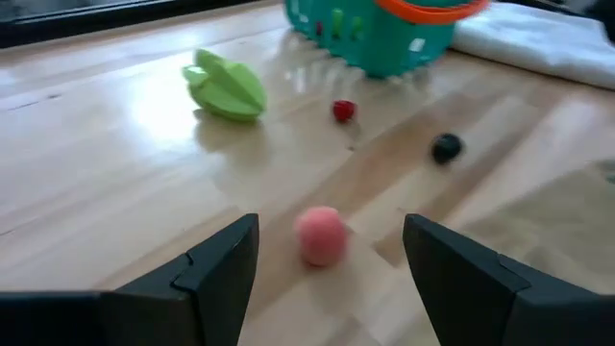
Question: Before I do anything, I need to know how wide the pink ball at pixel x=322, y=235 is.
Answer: 1.1 inches

